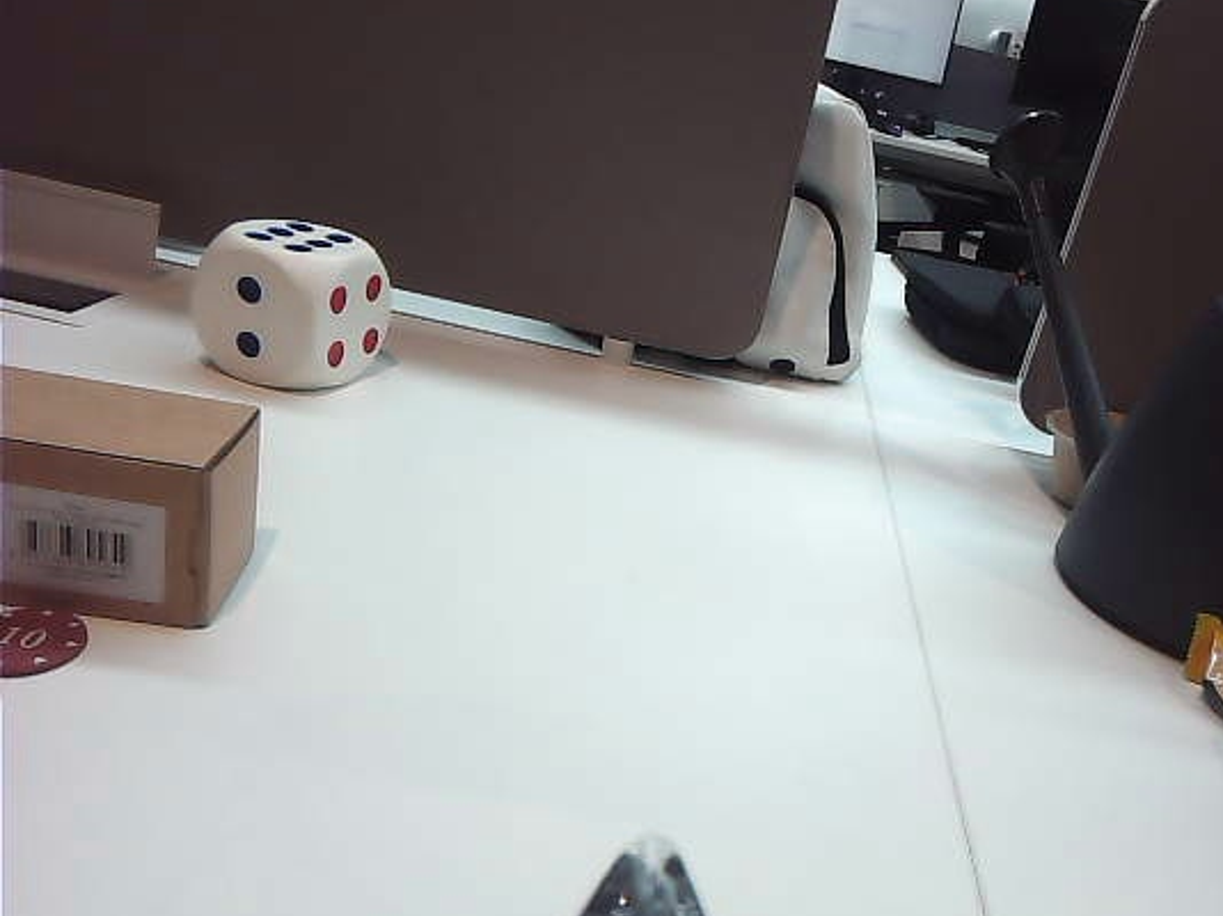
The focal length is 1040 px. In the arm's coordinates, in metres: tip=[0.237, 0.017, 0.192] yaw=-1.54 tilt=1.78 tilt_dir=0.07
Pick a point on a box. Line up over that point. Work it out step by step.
Box: pixel (129, 484)
Spot straight below the gripper: below the picture
Gap right in the picture ≈ -0.195 m
Gap up in the picture ≈ 0.263 m
Picture right, in the arm's axes = (cos(yaw), sin(yaw)) = (cos(-1.54), sin(-1.54)) = (0.031, -1.000)
Picture up, in the arm's axes = (-sin(yaw), cos(yaw)) = (1.000, 0.031)
Move = gap right * picture right + gap up * picture up = -0.195 * (0.031, -1.000) + 0.263 * (1.000, 0.031) = (0.257, 0.203) m
New position = tip + move = (0.237, 0.017) + (0.257, 0.203) = (0.494, 0.220) m
Length of the move = sqrt(0.257^2 + 0.203^2) = 0.328 m
Lined up before moving (within 0.02 m)? 0.328 >= 0.02, so no
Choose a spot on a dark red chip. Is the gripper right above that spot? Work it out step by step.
Dark red chip: pixel (42, 640)
Spot straight below the gripper: below the picture
Gap right in the picture ≈ -0.213 m
Gap up in the picture ≈ 0.243 m
Picture right, in the arm's axes = (cos(yaw), sin(yaw)) = (cos(-1.54), sin(-1.54)) = (0.031, -1.000)
Picture up, in the arm's axes = (-sin(yaw), cos(yaw)) = (1.000, 0.031)
Move = gap right * picture right + gap up * picture up = -0.213 * (0.031, -1.000) + 0.243 * (1.000, 0.031) = (0.236, 0.221) m
New position = tip + move = (0.237, 0.017) + (0.236, 0.221) = (0.473, 0.238) m
Length of the move = sqrt(0.236^2 + 0.221^2) = 0.323 m
Lined up (within 0.02 m)? 0.323 >= 0.02, so no
